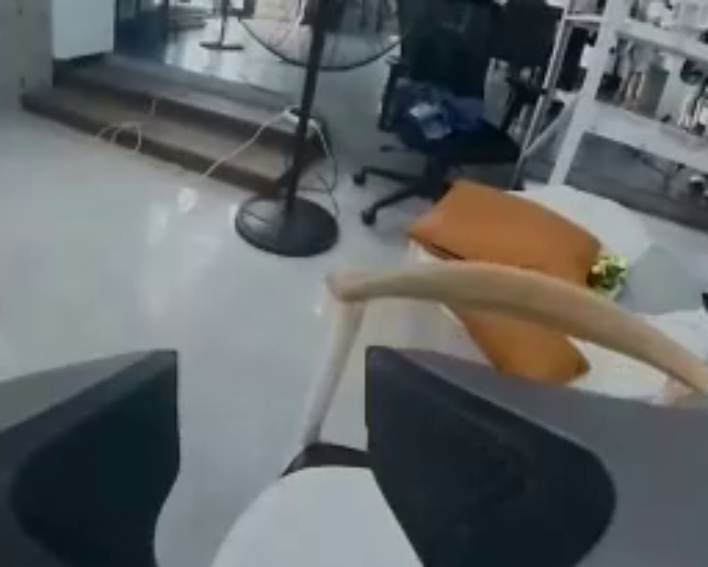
Looking through the camera, the point at [95, 37] is about 2.4 m away.
From the viewpoint of this photo, the point at [67, 117] is 2.0 m away.
Looking at the point at [12, 15] and the point at [114, 341], what sits nearer the lens is the point at [114, 341].
The point at [504, 250] lies at roughly 1.3 m from the camera.
When the point at [40, 333] and the point at [134, 40] are compared by distance to the camera, the closer is the point at [40, 333].
